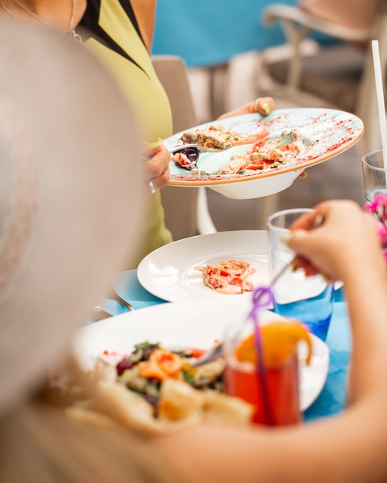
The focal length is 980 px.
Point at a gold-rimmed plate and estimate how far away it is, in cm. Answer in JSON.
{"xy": [279, 177], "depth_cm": 132.2}
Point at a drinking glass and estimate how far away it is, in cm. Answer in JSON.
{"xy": [295, 282], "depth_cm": 106.5}
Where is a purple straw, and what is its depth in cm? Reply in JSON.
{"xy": [258, 305], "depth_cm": 89.4}
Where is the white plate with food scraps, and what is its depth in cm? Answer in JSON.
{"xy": [188, 336], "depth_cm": 108.8}
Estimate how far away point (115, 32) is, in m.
1.64
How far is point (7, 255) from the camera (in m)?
0.73
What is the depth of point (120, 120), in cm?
76.2
